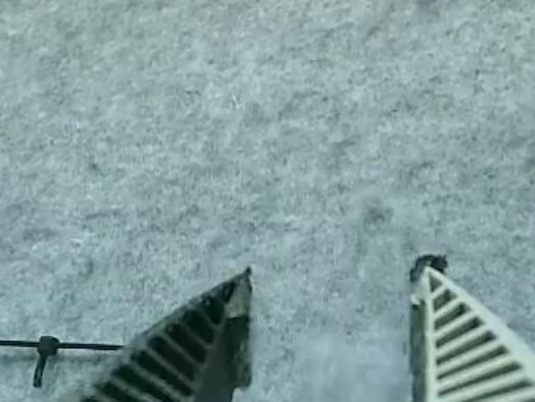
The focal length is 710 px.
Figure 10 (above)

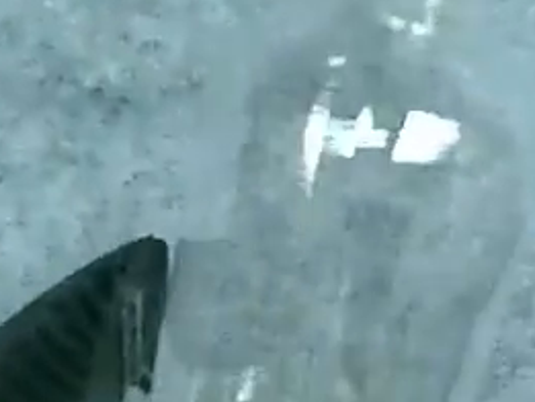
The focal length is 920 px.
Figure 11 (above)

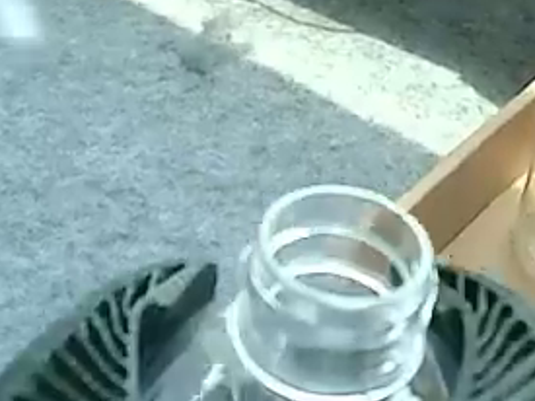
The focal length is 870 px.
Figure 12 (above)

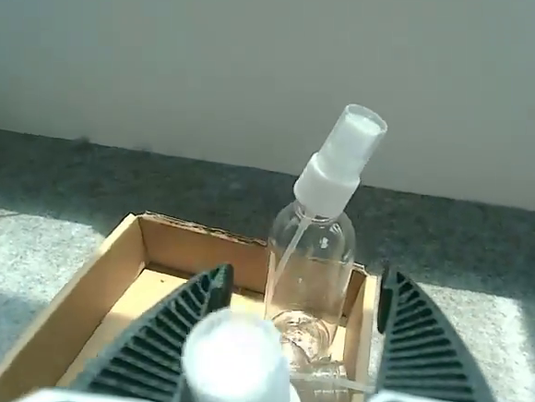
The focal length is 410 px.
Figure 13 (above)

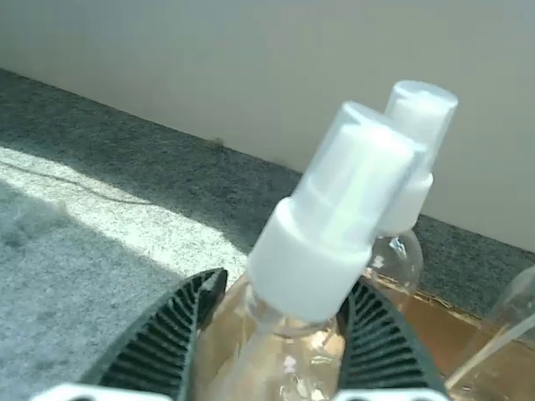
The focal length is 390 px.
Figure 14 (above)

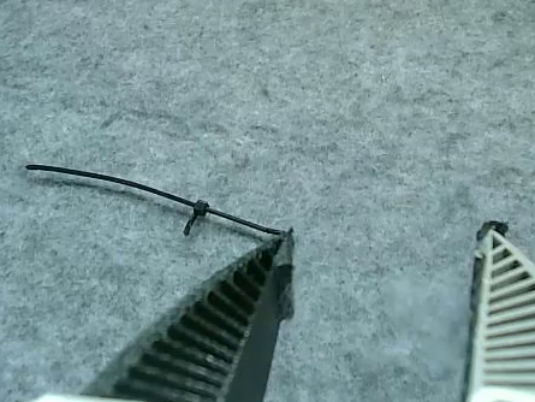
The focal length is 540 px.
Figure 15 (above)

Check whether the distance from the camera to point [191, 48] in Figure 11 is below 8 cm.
No.
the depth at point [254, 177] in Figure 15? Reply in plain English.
The camera's distance to point [254, 177] in Figure 15 comes out to 21.4 cm.
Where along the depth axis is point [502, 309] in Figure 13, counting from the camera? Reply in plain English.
Seen from the camera, point [502, 309] in Figure 13 lies at a depth of 27.0 cm.
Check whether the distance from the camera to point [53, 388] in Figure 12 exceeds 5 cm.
Yes.
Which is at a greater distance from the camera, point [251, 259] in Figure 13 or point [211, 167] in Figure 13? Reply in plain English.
Between point [251, 259] in Figure 13 and point [211, 167] in Figure 13, the greater distance from the camera belongs to point [211, 167] in Figure 13.
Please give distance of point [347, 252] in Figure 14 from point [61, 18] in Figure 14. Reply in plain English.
Between point [347, 252] in Figure 14 and point [61, 18] in Figure 14, the distance is 39.5 cm.
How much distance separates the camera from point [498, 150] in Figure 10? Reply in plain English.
The camera is separated from point [498, 150] in Figure 10 by 19.8 cm.
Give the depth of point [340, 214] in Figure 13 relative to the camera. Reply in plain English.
The scene depth at point [340, 214] in Figure 13 is 17.8 cm.
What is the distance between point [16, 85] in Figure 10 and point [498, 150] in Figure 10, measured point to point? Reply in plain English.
distance from point [16, 85] in Figure 10 to point [498, 150] in Figure 10 is roughly 16.7 cm
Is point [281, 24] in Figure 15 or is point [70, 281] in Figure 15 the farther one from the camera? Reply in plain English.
For point [281, 24] in Figure 15 versus point [70, 281] in Figure 15, the deeper object is point [281, 24] in Figure 15.
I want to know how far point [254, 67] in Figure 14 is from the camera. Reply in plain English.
Point [254, 67] in Figure 14 appears at a camera distance of 31.0 cm.
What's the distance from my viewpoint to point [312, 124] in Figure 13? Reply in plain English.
The depth of point [312, 124] in Figure 13 is 34.4 cm.
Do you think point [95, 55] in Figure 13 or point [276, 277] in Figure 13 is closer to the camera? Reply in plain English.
Point [95, 55] in Figure 13 and point [276, 277] in Figure 13 differ in depth, and the closer of them is point [276, 277] in Figure 13.
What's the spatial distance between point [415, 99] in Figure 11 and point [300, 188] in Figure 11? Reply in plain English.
Point [415, 99] in Figure 11 and point [300, 188] in Figure 11 are 2.1 cm apart.
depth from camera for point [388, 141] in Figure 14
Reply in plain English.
Measured from the camera, point [388, 141] in Figure 14 is 8.2 cm away.
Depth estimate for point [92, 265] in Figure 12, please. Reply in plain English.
From the lens, point [92, 265] in Figure 12 is about 31.5 cm away.
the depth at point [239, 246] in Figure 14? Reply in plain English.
The camera sees point [239, 246] in Figure 14 at a depth of 25.3 cm.
